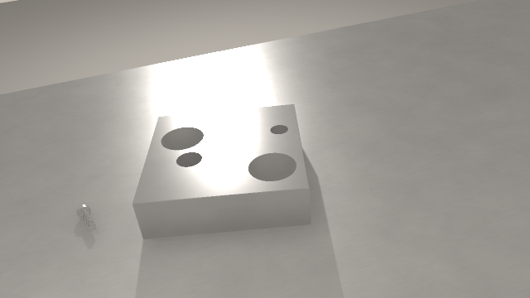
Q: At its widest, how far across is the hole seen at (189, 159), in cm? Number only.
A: 2.9
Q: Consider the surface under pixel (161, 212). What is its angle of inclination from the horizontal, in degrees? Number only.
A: 90
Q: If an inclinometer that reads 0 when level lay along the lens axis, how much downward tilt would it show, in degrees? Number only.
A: 33
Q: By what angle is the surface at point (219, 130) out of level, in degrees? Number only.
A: 0
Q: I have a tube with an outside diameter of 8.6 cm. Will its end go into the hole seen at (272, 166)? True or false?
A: False.
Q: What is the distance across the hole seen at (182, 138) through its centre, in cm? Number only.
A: 5.2
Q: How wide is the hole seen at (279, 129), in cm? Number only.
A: 2.1
